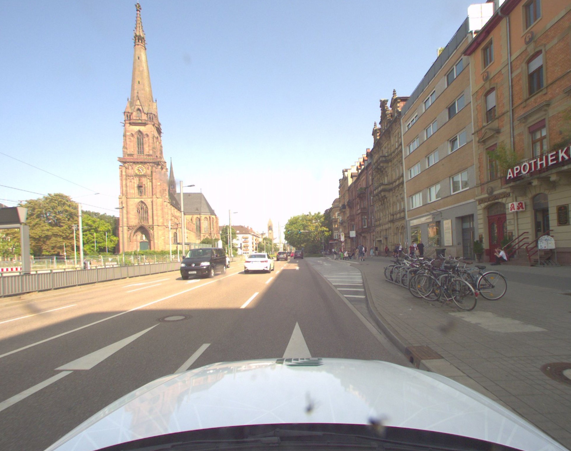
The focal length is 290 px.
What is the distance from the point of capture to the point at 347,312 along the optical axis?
6.80 meters

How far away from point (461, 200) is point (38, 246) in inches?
3461

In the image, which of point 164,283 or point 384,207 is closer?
point 164,283

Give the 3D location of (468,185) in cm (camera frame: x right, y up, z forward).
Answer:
(1457, 307, 2255)

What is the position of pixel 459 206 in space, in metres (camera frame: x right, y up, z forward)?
(14.09, 1.46, 22.88)

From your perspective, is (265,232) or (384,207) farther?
(265,232)

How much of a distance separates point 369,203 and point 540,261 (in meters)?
37.3

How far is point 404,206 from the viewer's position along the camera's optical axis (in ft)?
114

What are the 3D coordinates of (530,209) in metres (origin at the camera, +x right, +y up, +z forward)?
(13.77, 0.84, 15.66)

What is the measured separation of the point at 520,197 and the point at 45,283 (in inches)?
982

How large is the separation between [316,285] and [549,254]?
12.5 m

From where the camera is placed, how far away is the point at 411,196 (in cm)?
3281

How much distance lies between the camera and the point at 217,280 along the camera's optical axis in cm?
1568

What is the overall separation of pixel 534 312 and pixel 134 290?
13.9m

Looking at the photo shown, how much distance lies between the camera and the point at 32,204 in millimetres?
71332

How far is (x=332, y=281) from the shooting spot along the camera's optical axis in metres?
13.0

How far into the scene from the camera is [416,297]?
7.50 metres

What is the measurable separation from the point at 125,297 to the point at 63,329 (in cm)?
496

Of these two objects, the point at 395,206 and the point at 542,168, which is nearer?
the point at 542,168

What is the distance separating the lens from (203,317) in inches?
256

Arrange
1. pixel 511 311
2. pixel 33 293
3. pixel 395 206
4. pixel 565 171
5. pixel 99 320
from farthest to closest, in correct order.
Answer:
pixel 395 206
pixel 565 171
pixel 33 293
pixel 99 320
pixel 511 311

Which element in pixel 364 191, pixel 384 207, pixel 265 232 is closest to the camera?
pixel 384 207

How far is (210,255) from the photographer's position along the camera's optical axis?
19381 millimetres
